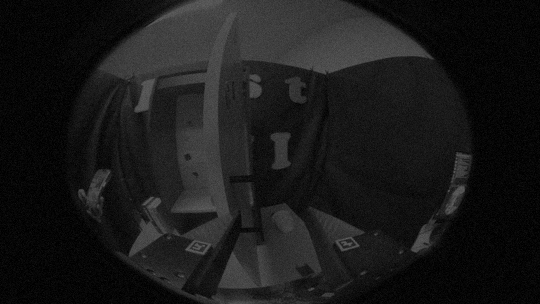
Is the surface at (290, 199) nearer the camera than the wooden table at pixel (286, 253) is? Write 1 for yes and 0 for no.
0
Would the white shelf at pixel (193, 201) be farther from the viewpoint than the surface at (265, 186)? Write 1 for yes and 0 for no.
0
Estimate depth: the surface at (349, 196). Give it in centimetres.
97.2
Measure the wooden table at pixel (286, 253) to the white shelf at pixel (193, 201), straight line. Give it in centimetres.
53.3
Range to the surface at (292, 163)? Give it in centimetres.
111.7
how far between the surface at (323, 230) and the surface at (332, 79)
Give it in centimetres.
137.2
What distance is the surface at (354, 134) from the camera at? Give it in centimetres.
91.4
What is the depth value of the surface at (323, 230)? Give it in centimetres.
9.5
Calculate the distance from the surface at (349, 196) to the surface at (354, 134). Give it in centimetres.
57.6
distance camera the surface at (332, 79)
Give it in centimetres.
99.4
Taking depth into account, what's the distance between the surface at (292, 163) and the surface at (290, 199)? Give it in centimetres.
37.5
